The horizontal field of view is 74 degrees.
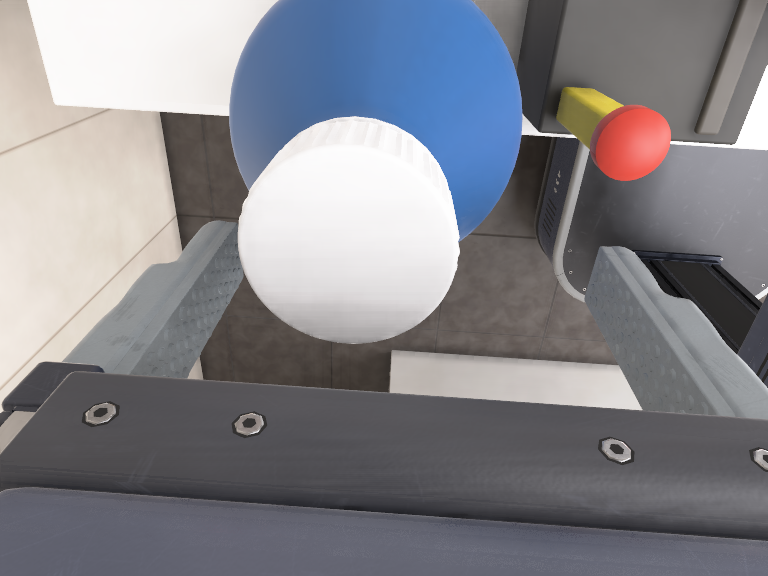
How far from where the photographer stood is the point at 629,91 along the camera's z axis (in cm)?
24.7

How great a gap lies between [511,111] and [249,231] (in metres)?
0.10

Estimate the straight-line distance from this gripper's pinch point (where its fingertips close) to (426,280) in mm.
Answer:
65

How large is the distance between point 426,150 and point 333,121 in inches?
0.78

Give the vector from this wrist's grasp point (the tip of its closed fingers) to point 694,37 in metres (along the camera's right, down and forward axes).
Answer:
(0.132, -0.106, 0.071)

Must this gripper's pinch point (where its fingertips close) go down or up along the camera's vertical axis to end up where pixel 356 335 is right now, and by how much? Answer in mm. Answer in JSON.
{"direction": "down", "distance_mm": 18}

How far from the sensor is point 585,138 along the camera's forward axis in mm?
211

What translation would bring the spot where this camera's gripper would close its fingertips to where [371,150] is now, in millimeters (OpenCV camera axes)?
(-12, -15, -77)

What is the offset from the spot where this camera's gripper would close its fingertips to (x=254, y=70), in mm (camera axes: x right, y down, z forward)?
(-47, -54, -15)

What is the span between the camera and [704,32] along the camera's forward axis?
23.3cm

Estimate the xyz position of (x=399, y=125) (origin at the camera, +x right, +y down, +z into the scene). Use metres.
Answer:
(0.004, -0.037, 0.118)

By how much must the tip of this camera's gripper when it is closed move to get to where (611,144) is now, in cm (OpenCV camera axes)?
(7.1, -4.3, 1.9)

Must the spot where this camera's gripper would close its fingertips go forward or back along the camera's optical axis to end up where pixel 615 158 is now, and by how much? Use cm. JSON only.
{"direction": "forward", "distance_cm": 2.1}

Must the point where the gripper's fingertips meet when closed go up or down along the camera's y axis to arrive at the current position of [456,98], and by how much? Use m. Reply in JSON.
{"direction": "up", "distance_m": 0.041}

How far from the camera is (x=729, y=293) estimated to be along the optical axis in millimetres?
913

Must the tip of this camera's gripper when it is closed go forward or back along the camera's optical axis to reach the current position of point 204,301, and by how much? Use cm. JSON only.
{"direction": "back", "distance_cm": 2.9}

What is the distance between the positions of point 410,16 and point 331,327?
88mm

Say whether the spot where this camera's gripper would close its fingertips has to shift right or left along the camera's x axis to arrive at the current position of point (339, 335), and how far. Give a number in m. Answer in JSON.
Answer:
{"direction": "left", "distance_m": 0.019}

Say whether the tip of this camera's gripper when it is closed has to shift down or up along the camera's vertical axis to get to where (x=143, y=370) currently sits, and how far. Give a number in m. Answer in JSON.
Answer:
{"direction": "down", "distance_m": 0.025}

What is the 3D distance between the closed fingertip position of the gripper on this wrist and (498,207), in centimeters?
114.4
